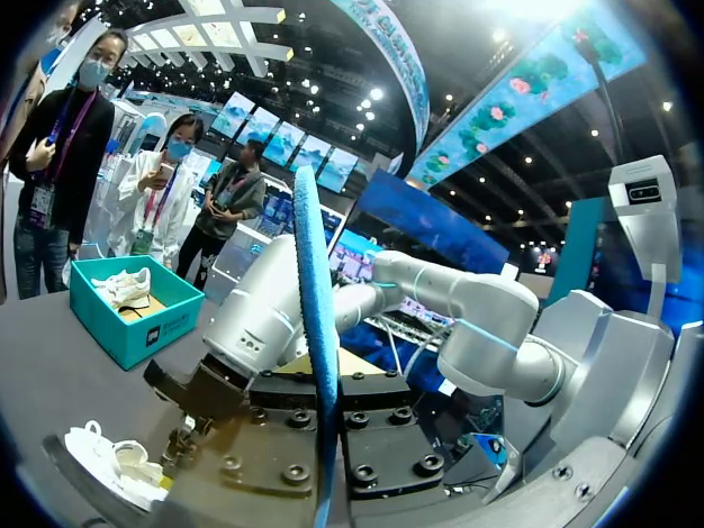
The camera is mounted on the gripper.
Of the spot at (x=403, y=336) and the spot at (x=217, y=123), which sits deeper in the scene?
spot at (x=217, y=123)
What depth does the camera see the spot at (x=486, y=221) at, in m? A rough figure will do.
6.3
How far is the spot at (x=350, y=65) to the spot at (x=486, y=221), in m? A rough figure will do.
5.6
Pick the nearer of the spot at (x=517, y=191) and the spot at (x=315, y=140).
spot at (x=517, y=191)
